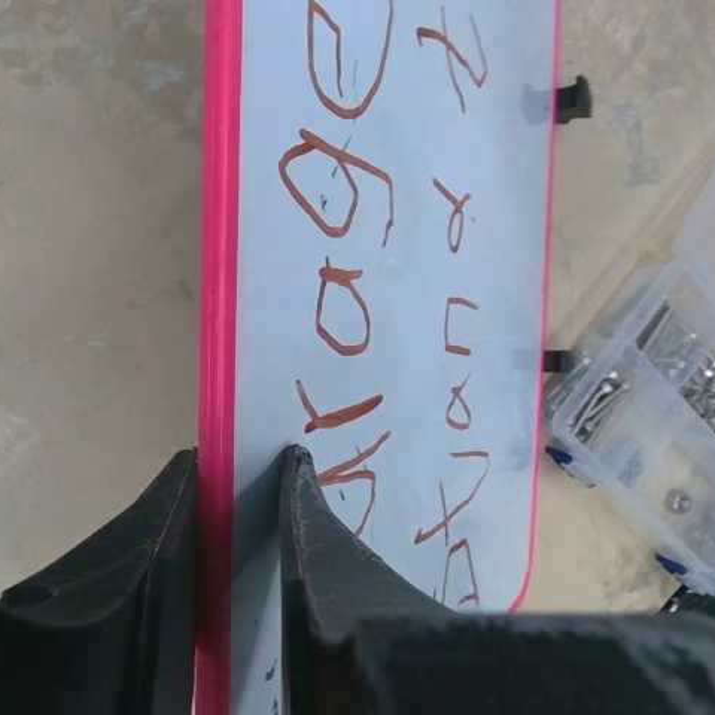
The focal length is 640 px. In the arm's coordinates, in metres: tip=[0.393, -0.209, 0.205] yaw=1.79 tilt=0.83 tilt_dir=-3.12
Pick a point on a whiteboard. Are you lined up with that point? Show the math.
Whiteboard: pixel (391, 163)
Going straight down, the gripper lands at: (242, 467)
Gap right in the image ≈ 0.050 m
Gap up in the image ≈ 0.083 m
Image right, in the arm's axes = (cos(yaw), sin(yaw)) = (cos(1.79), sin(1.79)) = (-0.217, 0.976)
Image up, in the arm's axes = (-sin(yaw), cos(yaw)) = (-0.976, -0.217)
Move = gap right × image right + gap up × image up = 0.050 × (-0.217, 0.976) + 0.083 × (-0.976, -0.217) = (-0.092, 0.031) m
New position = tip + move = (0.393, -0.209) + (-0.092, 0.031) = (0.301, -0.178) m
Length of the move = √((-0.092)² + 0.031²) = 0.097 m
Lined up (within 0.02 m)? 0.097 ≥ 0.02, so no
